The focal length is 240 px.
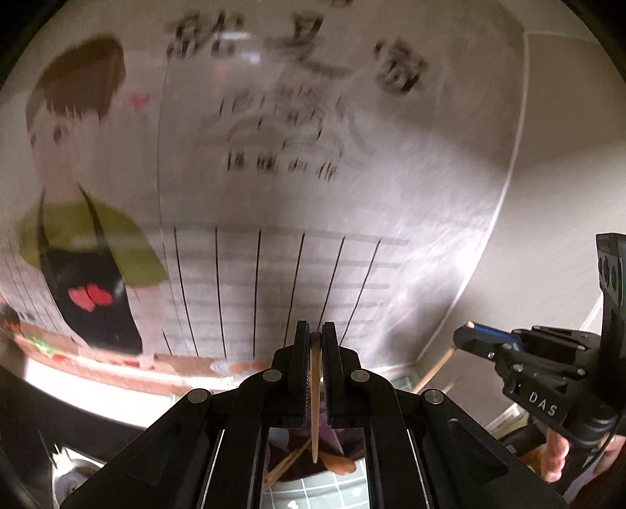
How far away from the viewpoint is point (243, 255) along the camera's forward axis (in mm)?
224

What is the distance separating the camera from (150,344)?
26.2 centimetres

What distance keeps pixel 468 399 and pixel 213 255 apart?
1.364 feet

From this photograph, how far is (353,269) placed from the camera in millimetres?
263

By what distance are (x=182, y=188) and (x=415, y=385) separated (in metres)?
0.485

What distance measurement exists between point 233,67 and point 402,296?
0.319m

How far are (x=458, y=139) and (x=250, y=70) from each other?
21.4 centimetres

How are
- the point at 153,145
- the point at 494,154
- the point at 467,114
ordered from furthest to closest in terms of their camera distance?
the point at 494,154 > the point at 467,114 > the point at 153,145

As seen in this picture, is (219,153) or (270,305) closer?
(219,153)

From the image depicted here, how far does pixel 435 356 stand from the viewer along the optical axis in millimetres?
378

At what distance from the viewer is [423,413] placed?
6.1cm

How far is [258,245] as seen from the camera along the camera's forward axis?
22.2cm

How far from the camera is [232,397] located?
70 millimetres

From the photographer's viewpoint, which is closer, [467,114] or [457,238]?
[467,114]

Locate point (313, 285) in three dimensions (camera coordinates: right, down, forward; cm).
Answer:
(0.0, 2.3, 26.3)

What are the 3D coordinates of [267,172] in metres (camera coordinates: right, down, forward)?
(-0.039, -0.076, 0.187)

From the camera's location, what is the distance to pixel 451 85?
0.163 metres

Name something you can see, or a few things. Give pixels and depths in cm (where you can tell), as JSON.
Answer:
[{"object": "chopstick", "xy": [315, 411]}, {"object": "holder", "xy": [336, 439], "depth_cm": 25.3}]
